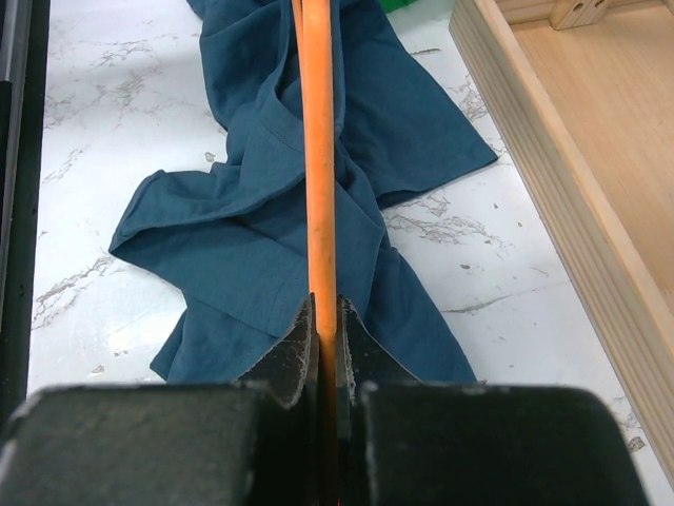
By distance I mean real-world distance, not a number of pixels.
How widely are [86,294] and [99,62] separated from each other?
23.0 centimetres

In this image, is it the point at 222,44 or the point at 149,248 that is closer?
the point at 149,248

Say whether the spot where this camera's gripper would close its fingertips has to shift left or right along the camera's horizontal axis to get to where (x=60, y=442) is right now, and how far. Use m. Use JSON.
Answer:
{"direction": "left", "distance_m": 0.020}

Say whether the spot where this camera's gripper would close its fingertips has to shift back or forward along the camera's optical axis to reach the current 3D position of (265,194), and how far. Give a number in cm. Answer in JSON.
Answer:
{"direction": "forward", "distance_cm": 9.6}

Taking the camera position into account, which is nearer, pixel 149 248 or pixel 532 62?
pixel 149 248

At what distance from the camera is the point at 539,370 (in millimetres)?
281

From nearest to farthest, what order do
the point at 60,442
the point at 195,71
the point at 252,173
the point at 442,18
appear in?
1. the point at 60,442
2. the point at 252,173
3. the point at 195,71
4. the point at 442,18

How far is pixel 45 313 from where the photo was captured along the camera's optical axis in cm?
29.3

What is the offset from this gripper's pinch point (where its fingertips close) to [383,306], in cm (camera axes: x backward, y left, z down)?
(-12.8, -3.5, 1.4)

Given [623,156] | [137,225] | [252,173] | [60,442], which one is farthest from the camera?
[623,156]

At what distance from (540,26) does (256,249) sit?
356 millimetres

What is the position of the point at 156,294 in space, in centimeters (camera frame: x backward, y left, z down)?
(-29.9, 13.0, 3.0)

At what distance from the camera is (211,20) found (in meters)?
0.340

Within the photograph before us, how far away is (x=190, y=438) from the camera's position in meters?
0.032

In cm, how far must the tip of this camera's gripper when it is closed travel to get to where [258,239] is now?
13.6

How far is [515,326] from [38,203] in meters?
0.382

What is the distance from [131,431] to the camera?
0.032m

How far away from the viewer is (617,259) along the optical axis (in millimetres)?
256

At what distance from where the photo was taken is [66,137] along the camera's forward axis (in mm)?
352

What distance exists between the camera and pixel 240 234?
27.3cm

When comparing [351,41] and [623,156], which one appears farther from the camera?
[351,41]

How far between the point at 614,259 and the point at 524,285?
61 millimetres

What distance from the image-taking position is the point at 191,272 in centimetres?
27.1

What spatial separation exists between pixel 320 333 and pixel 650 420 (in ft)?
0.880

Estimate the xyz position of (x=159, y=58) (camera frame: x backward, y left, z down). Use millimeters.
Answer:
(-386, 166, -184)

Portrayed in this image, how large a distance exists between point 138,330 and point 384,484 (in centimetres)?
29.8

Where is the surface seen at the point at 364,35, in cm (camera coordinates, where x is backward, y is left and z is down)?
(-38.6, -2.8, -20.6)
